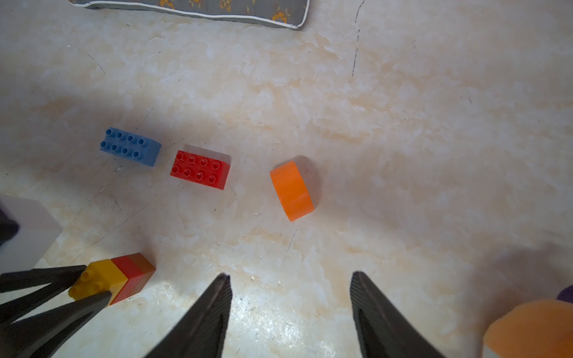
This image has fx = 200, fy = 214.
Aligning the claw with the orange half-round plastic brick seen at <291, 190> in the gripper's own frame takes 0.002 m to the right and 0.025 m down.
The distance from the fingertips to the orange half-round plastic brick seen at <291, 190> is 0.132 m.
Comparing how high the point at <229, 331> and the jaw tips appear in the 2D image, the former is lower.
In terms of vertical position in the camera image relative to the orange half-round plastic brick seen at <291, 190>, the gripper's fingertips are further down.
